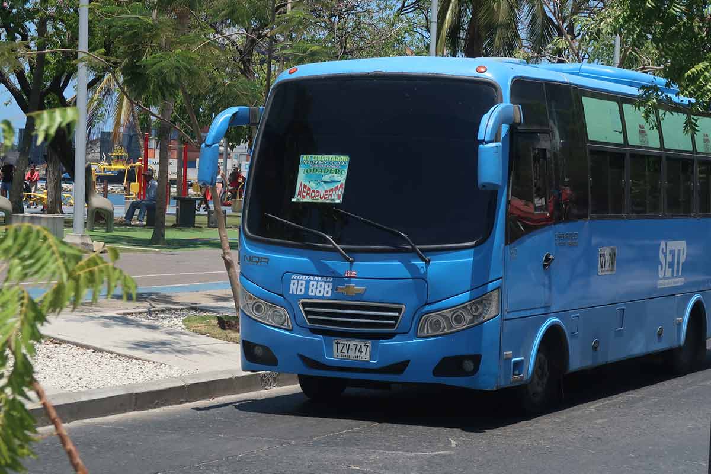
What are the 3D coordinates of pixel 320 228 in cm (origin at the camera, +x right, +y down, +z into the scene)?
(-28, -7, 912)

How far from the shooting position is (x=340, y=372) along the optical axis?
8930 millimetres

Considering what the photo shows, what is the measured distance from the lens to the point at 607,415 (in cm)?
988

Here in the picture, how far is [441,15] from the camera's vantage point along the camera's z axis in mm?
34062

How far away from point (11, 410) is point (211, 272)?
19.0 m

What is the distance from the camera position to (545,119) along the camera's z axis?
9.72 m

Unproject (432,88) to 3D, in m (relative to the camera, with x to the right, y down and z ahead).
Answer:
(0.62, -1.20, 9.14)

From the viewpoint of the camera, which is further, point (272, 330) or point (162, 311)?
point (162, 311)

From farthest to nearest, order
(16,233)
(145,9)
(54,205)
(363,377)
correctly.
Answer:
(54,205), (145,9), (363,377), (16,233)

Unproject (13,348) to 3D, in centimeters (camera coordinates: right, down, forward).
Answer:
(-68, 22, 224)

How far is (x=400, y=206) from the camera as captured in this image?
8.92 meters

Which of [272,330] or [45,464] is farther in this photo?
[272,330]

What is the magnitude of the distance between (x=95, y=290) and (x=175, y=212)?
142 feet

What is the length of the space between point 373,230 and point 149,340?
4397mm

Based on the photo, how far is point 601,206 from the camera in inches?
417

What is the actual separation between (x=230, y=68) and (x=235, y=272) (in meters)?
3.02

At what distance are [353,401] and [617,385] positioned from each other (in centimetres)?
322

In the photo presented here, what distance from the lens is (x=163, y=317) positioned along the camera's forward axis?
14344 millimetres

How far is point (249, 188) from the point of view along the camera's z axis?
9.56 m

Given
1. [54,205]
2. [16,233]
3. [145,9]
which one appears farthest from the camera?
[54,205]

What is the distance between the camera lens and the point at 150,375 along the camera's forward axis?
10.4 metres

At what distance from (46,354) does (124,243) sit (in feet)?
48.9
